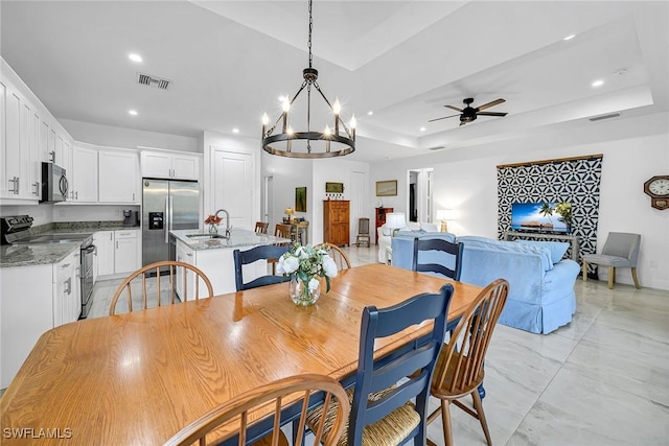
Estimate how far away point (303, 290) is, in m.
1.510
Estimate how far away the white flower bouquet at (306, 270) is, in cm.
144.6
